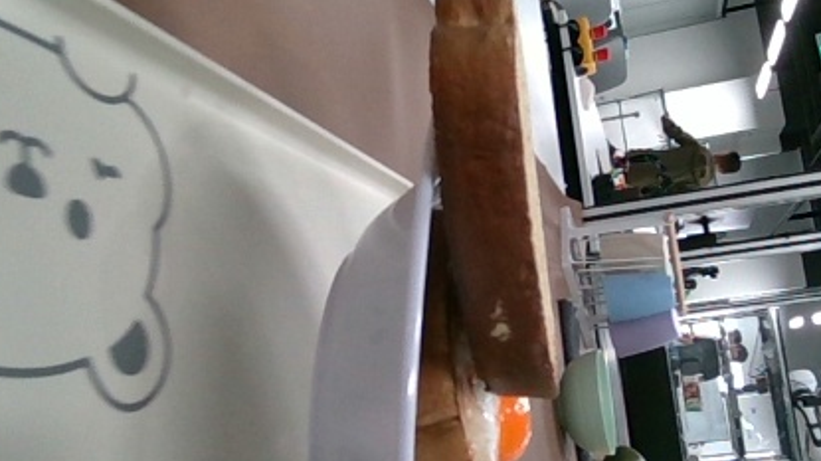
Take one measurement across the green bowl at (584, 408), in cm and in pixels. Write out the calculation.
True size ≈ 11.7 cm
Edge pixels: (581, 355), (588, 450)
Size in the image = √((588 − 581)² + (450 − 355)²) = 95 px
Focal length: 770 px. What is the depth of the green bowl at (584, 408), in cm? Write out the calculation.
Depth = focal length × true size ÷ size in the image = 770 × 11.7 ÷ 95 = 94.8 cm
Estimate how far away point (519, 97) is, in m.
0.17
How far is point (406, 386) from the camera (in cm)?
16.1
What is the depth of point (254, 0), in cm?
32.3
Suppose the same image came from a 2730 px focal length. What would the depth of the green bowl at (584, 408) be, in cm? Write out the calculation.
Depth = focal length × true size ÷ size in the image = 2730 × 11.7 ÷ 95 = 336.2 cm
